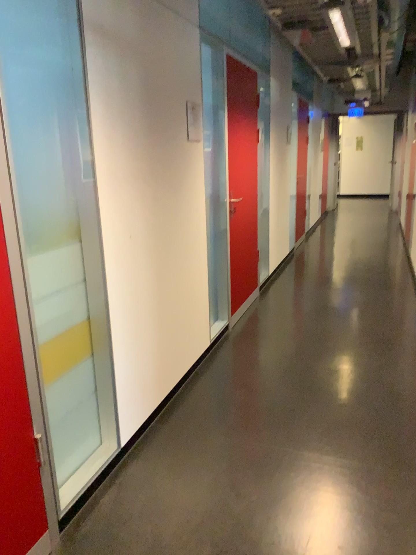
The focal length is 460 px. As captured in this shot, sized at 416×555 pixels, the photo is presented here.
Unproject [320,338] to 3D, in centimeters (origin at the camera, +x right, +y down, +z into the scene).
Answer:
(89, 52, 361)

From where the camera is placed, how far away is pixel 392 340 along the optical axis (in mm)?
3504

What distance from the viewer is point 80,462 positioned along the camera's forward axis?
2.05 m

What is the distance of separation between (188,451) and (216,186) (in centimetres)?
195

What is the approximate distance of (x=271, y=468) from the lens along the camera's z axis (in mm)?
2145

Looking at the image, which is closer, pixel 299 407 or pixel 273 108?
pixel 299 407

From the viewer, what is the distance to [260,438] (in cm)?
238

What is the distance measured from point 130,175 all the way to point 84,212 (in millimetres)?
307

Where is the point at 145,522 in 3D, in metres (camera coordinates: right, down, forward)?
(-0.25, 1.01, 1.85)

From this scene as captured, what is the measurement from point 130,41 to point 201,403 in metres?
1.96

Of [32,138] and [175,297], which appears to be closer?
[32,138]

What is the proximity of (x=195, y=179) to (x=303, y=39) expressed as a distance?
5.96 ft

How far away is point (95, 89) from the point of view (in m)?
1.87

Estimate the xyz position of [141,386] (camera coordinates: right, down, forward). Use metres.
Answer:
(-0.34, 0.58, 2.34)

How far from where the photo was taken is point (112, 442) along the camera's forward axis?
7.09ft

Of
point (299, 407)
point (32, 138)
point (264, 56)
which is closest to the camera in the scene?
point (32, 138)

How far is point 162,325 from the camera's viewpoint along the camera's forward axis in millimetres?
2568

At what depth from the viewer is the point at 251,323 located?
13.2 ft

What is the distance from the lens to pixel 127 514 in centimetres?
190

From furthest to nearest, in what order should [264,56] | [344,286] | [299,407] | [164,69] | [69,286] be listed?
[344,286] → [264,56] → [299,407] → [164,69] → [69,286]

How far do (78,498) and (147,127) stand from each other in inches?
66.6

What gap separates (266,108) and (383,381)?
2800 millimetres

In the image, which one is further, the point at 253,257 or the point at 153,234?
the point at 253,257
